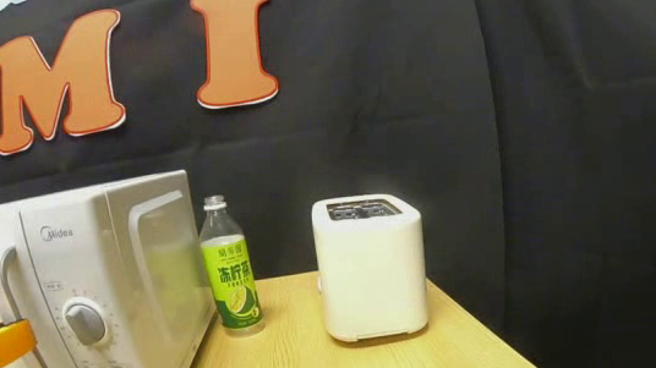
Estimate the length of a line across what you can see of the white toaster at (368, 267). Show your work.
Actual span ≈ 12.0 cm
Edges: (319, 272), (423, 262)
Apparent span = √((423 - 319)² + (272 - 262)²) = 104 px
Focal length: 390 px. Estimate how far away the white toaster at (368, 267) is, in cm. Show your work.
Depth = focal length · actual span / apparent span = 390 · 12.0 / 104 = 45.0 cm
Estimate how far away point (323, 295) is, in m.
0.453
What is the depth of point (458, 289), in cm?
84.6
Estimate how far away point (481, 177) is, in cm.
80.7
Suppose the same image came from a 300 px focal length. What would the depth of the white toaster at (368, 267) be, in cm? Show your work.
Depth = focal length · actual span / apparent span = 300 · 12.0 / 104 = 34.6 cm
